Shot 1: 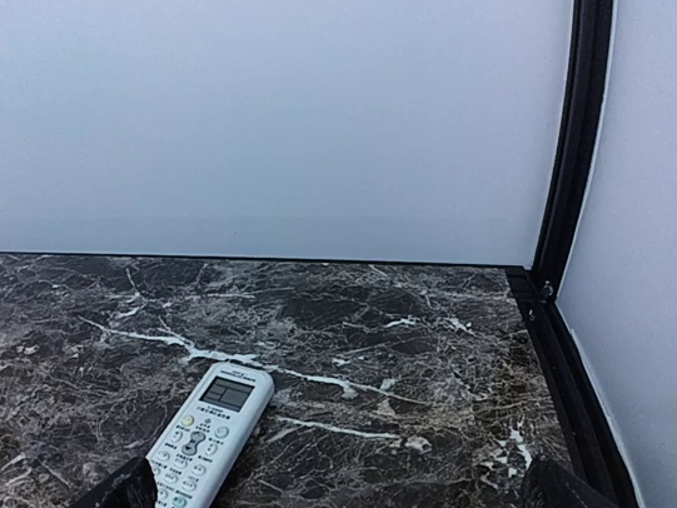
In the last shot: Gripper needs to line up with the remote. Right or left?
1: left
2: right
1

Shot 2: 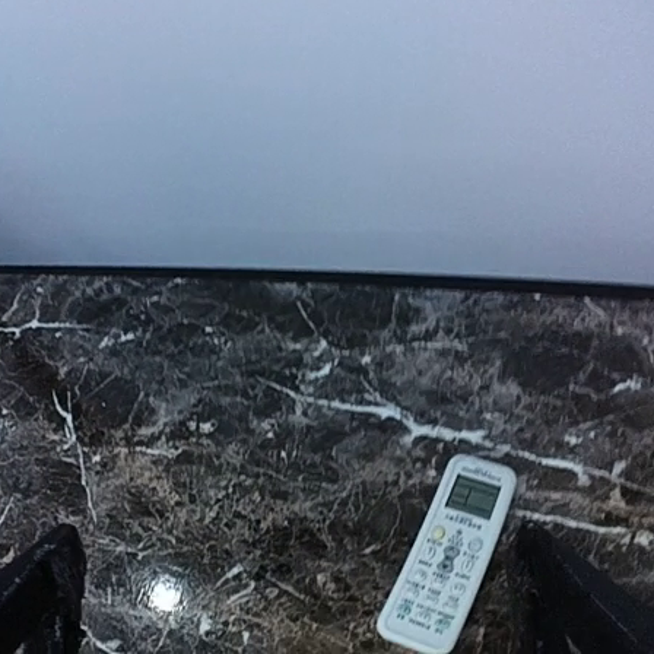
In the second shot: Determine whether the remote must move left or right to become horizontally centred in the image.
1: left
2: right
1

